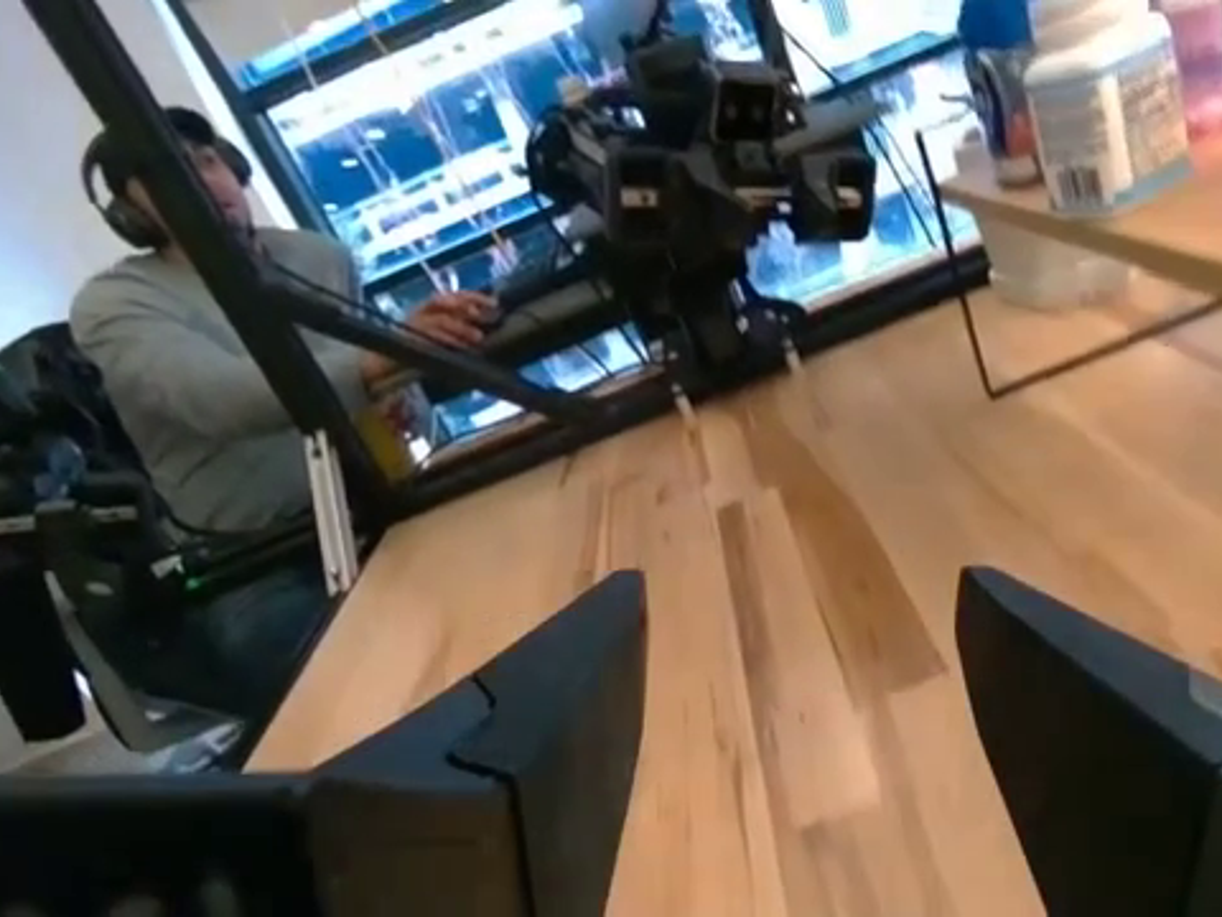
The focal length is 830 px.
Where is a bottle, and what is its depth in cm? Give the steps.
Position in the image: (1103, 75)
Endpoints: (1033, 114), (1179, 92)
Size in pixels = √((1179 - 1033)² + (114 - 92)²) = 148 px
Actual size ≈ 5.4 cm
Depth = focal length × actual size / size in pixels = 830 × 5.4 / 148 = 30.3 cm
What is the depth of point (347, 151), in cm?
280.8
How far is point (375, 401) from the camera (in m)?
0.799
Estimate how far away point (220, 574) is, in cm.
79.0
